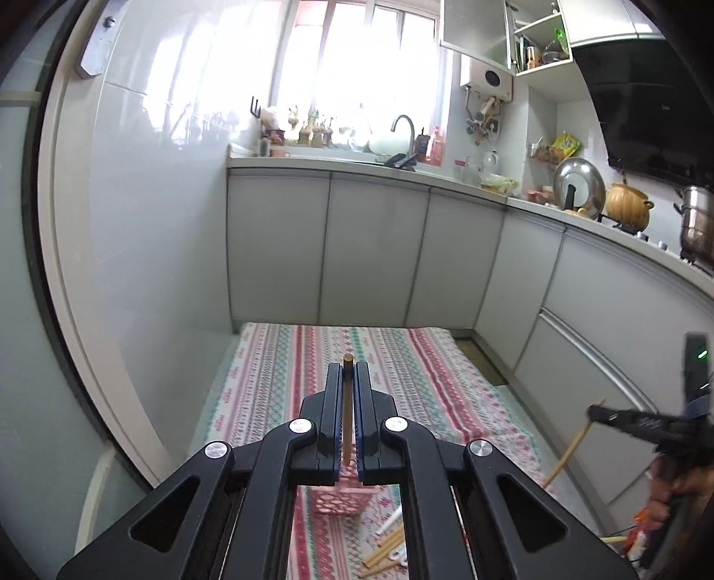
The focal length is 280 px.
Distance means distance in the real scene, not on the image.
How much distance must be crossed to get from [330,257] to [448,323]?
684 millimetres

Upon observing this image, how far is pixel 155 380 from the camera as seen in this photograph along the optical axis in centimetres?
49.6

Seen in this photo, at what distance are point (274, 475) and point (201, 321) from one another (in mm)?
886

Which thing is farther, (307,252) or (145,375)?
(307,252)

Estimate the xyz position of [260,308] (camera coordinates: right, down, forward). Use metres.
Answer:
(-0.390, 0.033, 1.172)

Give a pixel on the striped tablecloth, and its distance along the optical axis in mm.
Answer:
[401, 357], 680 mm

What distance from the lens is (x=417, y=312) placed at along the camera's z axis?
127.2 cm

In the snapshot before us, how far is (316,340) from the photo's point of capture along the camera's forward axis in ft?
2.307

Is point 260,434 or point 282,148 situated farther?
point 282,148

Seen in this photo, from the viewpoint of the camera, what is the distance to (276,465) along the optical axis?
62mm

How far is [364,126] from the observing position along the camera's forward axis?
4.747 feet

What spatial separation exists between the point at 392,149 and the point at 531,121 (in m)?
0.923

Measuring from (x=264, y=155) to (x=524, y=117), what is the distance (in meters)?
1.523

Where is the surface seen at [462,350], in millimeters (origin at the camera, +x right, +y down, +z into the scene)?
(583, 248, 1307)

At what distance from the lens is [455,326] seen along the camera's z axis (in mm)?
1343

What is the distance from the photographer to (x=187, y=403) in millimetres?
668

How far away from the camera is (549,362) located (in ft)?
2.654

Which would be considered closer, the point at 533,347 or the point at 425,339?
the point at 425,339

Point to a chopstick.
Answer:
(347, 410)
